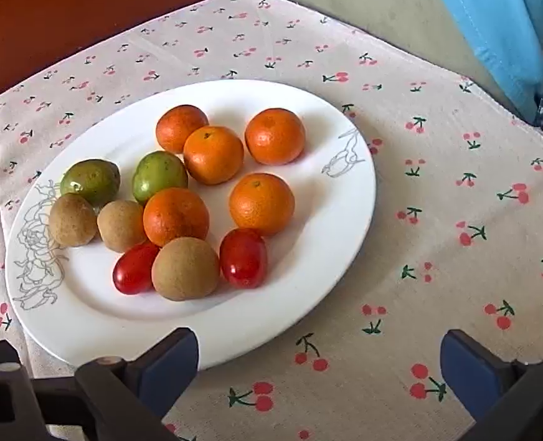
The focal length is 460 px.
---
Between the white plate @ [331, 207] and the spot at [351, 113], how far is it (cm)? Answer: approx. 8.4 centimetres
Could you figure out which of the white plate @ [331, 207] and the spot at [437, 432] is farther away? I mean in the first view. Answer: the white plate @ [331, 207]
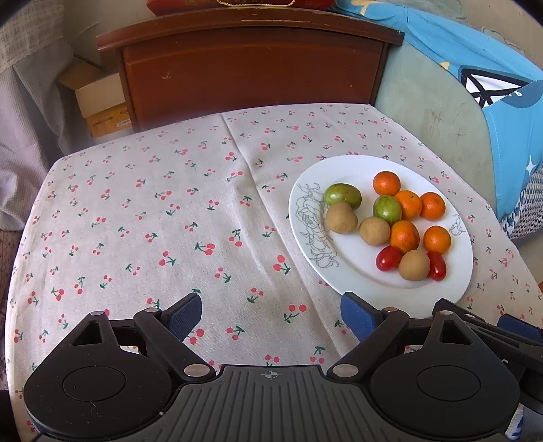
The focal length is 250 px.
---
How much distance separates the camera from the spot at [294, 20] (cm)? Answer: approx. 26.7 centimetres
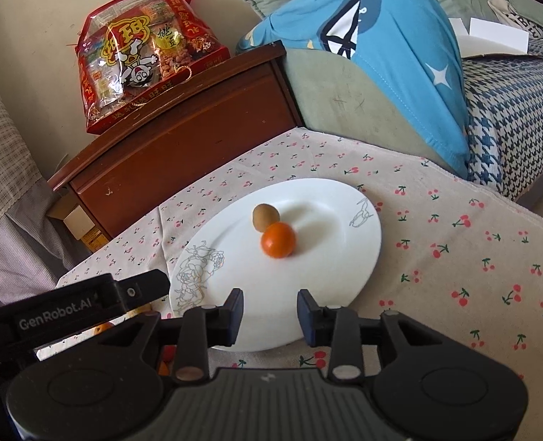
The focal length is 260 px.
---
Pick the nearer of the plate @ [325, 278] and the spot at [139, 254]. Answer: the plate @ [325, 278]
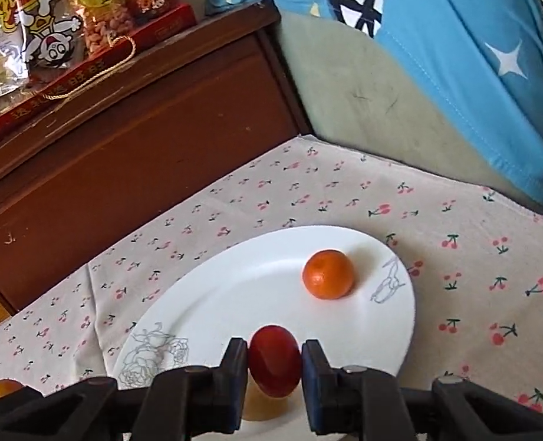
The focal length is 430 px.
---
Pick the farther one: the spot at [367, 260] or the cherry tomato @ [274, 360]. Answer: the spot at [367, 260]
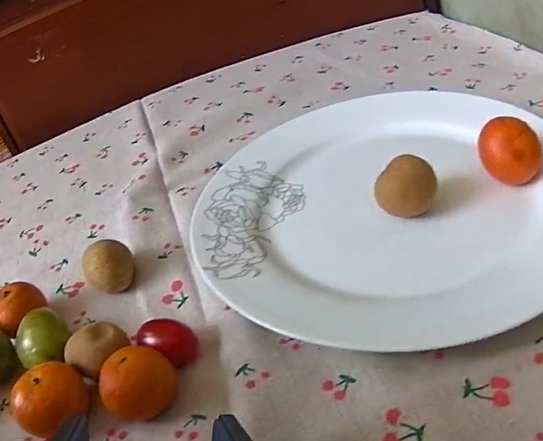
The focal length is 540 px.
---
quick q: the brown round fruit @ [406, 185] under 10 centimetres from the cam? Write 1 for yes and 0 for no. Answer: 0
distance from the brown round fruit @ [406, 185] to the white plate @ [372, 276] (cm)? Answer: approx. 4.6 centimetres
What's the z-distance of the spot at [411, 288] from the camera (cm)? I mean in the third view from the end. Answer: approx. 16.3 centimetres
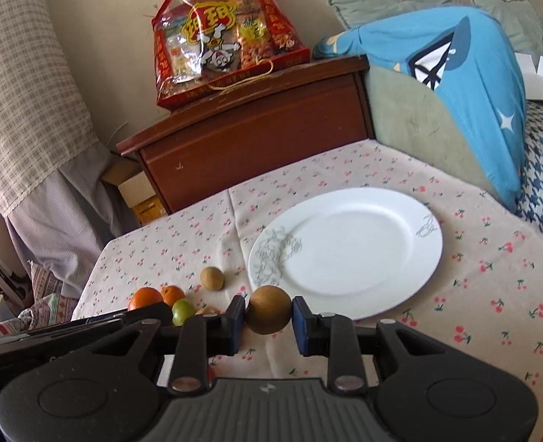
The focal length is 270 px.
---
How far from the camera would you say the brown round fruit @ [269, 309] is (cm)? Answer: approx. 13.1 centimetres
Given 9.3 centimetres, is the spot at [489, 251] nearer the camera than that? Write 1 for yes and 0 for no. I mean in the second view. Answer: 0
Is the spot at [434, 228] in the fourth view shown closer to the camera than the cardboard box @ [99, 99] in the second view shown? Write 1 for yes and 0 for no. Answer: 1
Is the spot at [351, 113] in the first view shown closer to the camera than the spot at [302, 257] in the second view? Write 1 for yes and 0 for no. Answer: 0
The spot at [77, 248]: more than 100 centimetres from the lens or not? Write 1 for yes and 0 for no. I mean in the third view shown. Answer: 0
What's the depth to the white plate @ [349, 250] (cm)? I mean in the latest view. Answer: approx. 28.0 centimetres
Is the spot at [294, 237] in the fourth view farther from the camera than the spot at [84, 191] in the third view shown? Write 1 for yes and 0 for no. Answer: 0
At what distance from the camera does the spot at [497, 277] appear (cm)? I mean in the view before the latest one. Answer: approx. 20.5 centimetres
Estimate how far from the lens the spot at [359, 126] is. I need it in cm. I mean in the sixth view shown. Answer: approx. 51.0 centimetres
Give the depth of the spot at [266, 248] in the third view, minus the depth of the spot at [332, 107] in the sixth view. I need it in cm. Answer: -25.4 centimetres
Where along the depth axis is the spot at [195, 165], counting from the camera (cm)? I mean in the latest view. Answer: approx. 51.1 centimetres
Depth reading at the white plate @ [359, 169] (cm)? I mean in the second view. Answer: approx. 28.1 centimetres
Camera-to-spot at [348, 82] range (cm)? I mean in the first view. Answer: approx. 30.1 centimetres
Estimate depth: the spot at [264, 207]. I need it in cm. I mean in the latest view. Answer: approx. 41.2 centimetres
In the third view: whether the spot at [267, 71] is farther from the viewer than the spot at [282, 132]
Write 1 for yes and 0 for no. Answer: 0
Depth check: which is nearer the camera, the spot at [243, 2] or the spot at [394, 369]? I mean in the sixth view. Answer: the spot at [394, 369]
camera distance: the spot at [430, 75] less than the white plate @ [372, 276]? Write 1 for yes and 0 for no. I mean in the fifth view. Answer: 0
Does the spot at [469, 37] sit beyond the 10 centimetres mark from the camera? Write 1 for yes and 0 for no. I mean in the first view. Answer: 1
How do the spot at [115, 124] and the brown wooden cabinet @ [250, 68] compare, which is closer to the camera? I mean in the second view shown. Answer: the brown wooden cabinet @ [250, 68]
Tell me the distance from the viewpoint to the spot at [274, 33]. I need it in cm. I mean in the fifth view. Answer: approx. 49.0 centimetres
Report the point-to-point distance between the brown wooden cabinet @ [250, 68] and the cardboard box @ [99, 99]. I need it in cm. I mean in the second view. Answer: approx. 32.3 centimetres
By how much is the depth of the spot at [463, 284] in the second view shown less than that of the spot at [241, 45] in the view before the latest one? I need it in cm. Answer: 30.4 centimetres
